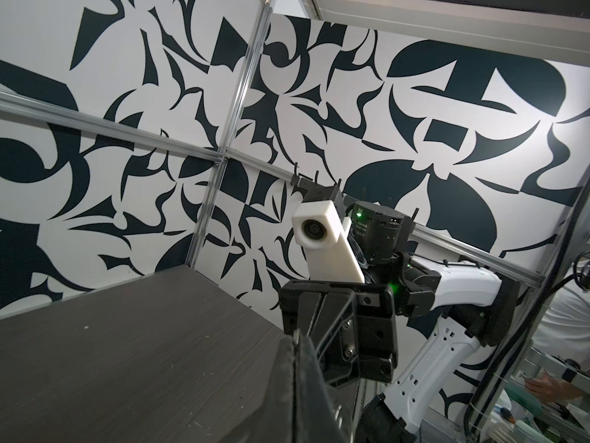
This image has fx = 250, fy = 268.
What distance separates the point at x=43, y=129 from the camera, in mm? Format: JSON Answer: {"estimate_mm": 481}
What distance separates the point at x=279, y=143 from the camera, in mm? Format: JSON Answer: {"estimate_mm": 870}
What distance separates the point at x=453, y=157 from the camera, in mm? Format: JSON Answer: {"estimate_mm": 686}
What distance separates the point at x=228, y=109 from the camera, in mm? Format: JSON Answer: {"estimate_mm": 897}
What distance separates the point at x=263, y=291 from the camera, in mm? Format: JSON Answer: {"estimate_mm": 923}
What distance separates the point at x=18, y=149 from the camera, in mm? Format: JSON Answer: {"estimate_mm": 462}
